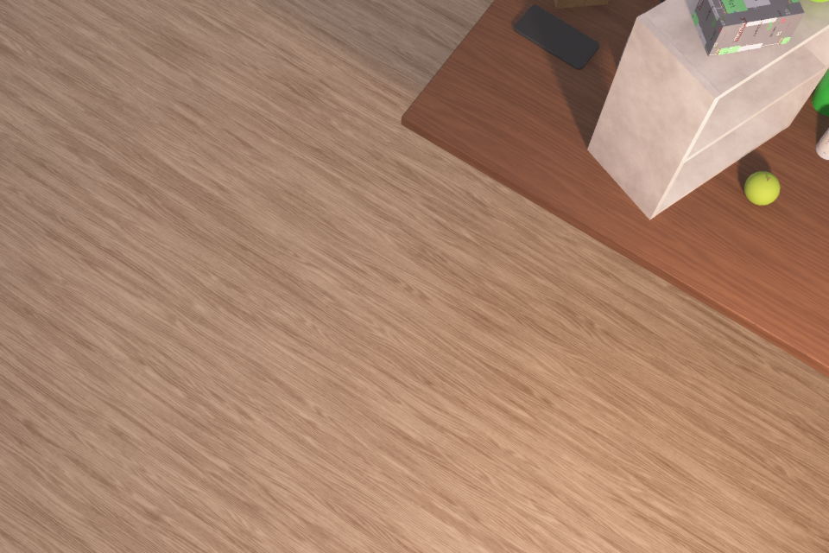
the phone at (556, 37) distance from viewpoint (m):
2.0
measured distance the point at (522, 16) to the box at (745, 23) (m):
0.6
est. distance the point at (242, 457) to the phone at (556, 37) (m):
1.2
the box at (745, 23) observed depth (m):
1.5
